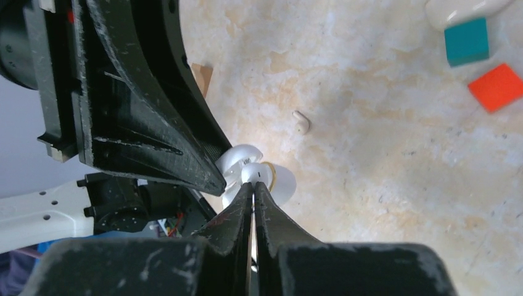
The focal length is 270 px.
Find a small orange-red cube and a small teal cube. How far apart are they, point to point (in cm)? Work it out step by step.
Small orange-red cube: pixel (496, 89), depth ≈ 18.6 cm
Small teal cube: pixel (465, 35), depth ≈ 19.8 cm
Offset across the image ≈ 4.5 cm
Depth offset = 19.8 − 18.6 = 1.2 cm
Total distance = √(offset across the image² + depth offset²) = √(4.5² + 1.2²) = 4.7 cm
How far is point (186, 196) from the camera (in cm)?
45.3
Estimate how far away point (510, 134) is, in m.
0.200
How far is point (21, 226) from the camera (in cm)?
30.4
